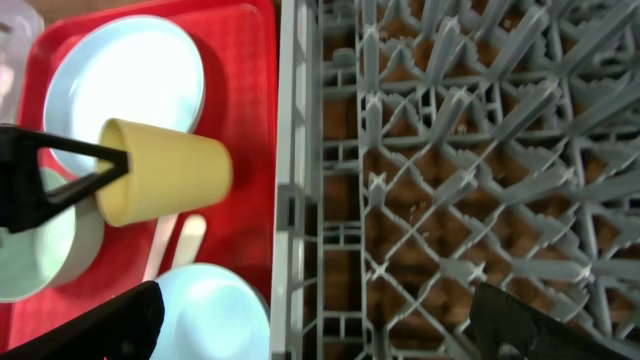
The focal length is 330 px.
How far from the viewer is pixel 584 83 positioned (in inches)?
10.14

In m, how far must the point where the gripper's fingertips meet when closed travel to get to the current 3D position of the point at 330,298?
0.189

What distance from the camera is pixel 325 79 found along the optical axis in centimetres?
30.2

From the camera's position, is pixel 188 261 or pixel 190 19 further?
pixel 190 19

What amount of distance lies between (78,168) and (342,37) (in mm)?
296

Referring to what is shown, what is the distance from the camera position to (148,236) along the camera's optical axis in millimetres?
310

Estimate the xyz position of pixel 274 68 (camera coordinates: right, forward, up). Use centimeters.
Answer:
(-4.2, 31.9, 10.9)

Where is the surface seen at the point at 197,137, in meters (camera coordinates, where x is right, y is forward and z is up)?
(-0.096, 0.259, 0.033)

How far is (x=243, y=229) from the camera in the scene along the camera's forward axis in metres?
0.296

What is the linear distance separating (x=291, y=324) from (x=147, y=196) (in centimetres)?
12.8

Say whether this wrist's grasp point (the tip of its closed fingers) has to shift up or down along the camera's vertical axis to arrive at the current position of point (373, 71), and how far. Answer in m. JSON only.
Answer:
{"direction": "up", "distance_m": 0.121}

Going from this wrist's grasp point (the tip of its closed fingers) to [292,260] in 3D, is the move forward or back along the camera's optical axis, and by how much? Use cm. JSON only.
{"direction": "forward", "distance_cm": 10.1}

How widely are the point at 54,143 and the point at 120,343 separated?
19.1cm

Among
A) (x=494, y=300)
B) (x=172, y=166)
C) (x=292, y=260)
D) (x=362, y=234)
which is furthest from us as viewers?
(x=362, y=234)

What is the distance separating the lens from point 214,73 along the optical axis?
338 millimetres

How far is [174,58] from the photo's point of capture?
34.4 cm

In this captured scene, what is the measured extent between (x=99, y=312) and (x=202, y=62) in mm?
291

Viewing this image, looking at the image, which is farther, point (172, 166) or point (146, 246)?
point (146, 246)

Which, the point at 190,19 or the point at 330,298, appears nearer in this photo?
the point at 330,298

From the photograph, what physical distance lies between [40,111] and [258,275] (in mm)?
320

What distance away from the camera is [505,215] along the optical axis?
261 millimetres

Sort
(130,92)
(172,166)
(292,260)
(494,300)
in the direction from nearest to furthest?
1. (494,300)
2. (292,260)
3. (172,166)
4. (130,92)

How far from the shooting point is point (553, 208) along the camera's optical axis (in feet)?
0.844

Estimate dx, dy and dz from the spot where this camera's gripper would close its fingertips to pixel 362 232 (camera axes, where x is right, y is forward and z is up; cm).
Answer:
(3.7, 17.0, -0.9)

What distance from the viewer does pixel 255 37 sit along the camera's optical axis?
1.109ft

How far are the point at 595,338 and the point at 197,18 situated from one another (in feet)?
1.503

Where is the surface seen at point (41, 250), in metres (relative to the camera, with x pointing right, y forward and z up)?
(-0.278, 0.324, -0.072)
